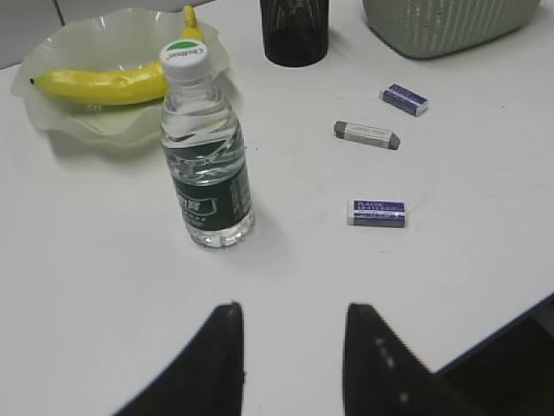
From the image, the width of the bottle @ [207, 163] is estimated at 54 millimeters.
Measured from the camera, the bottle @ [207, 163] is 363 millimeters away.
